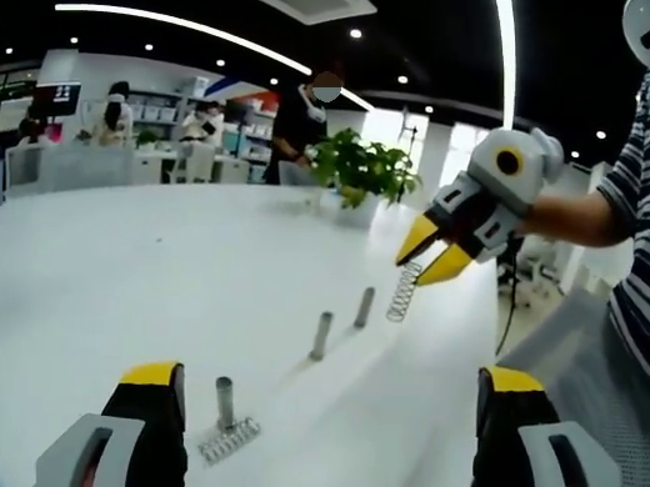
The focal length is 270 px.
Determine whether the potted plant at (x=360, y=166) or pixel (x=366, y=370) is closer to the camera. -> Pixel (x=366, y=370)
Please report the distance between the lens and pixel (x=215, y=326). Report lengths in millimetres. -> 280 mm
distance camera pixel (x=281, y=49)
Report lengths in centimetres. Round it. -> 371 cm
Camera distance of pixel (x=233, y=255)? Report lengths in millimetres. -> 478 mm
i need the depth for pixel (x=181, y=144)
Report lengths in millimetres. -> 2577 mm
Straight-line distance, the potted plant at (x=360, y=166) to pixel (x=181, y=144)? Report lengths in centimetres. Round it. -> 263 cm
